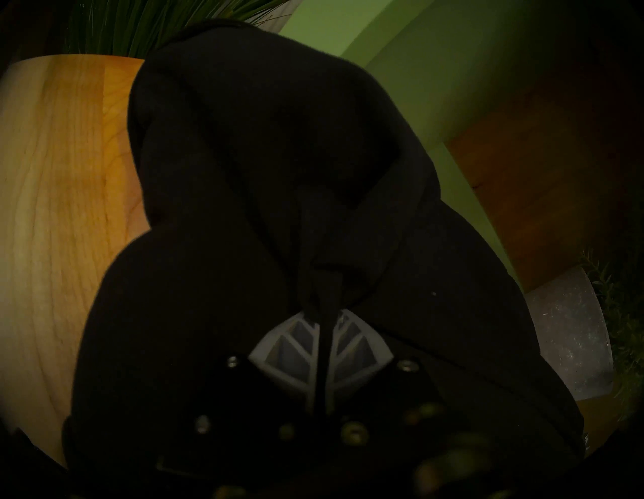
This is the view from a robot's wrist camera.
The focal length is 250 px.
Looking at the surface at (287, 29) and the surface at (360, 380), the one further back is the surface at (287, 29).
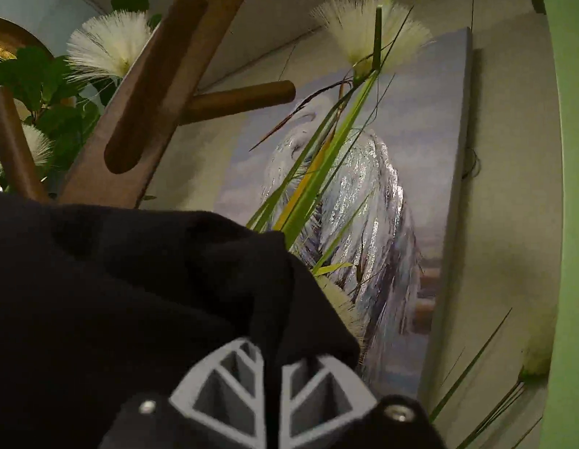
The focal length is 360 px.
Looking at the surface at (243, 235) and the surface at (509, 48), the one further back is the surface at (509, 48).
